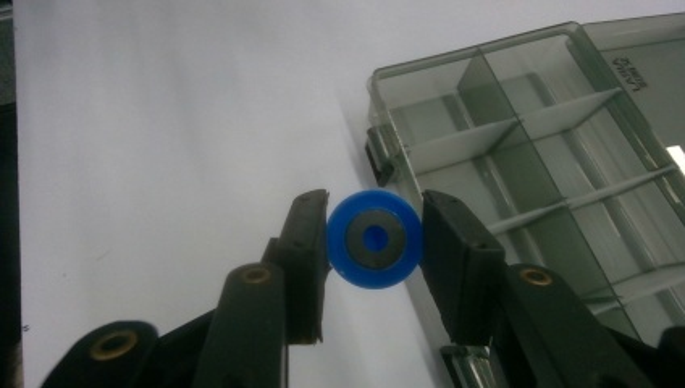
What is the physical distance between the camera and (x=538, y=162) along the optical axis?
0.573ft

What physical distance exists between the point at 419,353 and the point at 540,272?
0.425ft

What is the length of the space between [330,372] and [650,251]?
7.54 inches

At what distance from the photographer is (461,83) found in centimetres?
21.8

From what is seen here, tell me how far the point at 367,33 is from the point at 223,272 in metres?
0.18

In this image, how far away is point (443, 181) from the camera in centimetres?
21.0

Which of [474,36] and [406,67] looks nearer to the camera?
[406,67]

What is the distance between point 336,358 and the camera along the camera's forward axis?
0.18 meters

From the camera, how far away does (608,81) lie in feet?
0.63

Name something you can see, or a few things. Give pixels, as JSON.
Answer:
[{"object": "bright blue ring", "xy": [372, 238]}]

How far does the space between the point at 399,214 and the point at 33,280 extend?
208 mm

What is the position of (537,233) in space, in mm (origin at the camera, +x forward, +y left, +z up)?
(194, -108, -22)

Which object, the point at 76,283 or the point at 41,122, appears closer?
the point at 76,283

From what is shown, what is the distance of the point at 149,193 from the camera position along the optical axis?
7.99 inches

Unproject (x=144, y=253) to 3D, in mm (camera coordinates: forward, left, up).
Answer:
(191, 108, -32)

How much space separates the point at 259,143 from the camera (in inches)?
8.48

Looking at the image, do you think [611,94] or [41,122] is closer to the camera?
[611,94]

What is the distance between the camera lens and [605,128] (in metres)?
0.21
